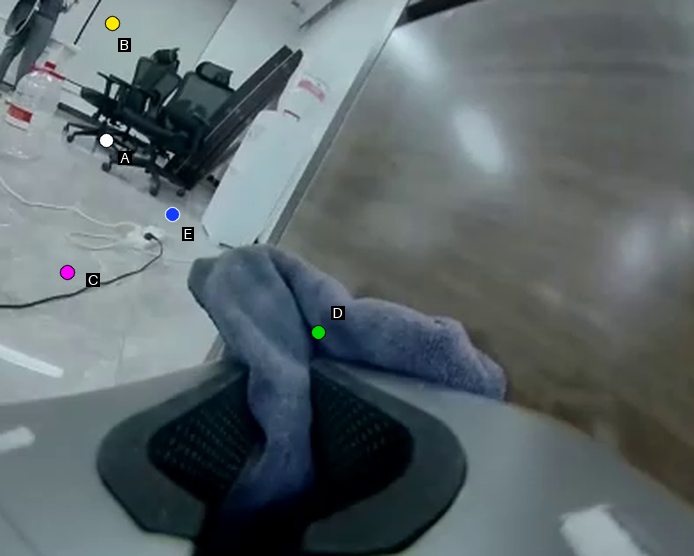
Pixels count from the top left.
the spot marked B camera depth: 146.7 cm.
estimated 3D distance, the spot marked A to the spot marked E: 115.2 cm.
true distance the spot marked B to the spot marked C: 367.7 cm.
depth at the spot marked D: 10.7 cm.
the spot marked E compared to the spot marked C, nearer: The spot marked C.
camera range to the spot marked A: 140.4 cm.
